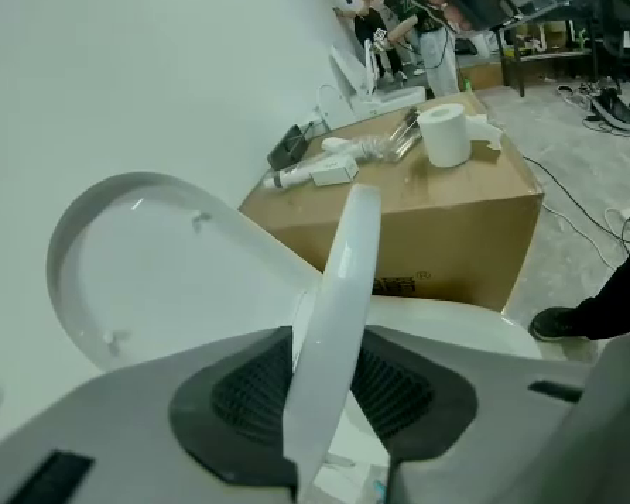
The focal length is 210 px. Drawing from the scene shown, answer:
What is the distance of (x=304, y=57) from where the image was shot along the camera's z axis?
41.95 inches

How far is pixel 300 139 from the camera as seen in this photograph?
81.3 cm

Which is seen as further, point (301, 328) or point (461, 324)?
point (301, 328)

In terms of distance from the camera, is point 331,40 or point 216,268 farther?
point 331,40

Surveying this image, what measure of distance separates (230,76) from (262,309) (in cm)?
87.6

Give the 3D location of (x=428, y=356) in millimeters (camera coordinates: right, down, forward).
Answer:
(44, 42, 76)

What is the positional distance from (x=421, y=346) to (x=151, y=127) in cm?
74.5

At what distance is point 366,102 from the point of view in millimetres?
1486

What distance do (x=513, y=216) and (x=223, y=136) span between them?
840 millimetres

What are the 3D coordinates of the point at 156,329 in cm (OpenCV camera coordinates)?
(-25.7, 13.3, 29.7)

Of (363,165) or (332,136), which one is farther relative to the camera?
(332,136)

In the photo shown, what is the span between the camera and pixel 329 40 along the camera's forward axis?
4.490ft

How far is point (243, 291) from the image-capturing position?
43.5 cm

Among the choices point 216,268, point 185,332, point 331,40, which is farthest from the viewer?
point 331,40

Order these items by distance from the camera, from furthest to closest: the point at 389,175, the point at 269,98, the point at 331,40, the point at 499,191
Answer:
the point at 331,40 > the point at 269,98 > the point at 389,175 > the point at 499,191

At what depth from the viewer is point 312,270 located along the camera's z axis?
0.531 metres

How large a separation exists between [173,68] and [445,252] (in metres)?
0.944

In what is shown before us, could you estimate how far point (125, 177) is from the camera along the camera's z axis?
265 millimetres

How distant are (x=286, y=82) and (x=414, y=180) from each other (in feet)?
3.254

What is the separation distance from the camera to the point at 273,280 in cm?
49.7

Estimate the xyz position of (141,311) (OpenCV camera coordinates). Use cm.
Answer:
(-27.4, 10.2, 28.6)

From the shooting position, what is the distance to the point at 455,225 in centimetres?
32.8

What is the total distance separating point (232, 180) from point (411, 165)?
585 millimetres
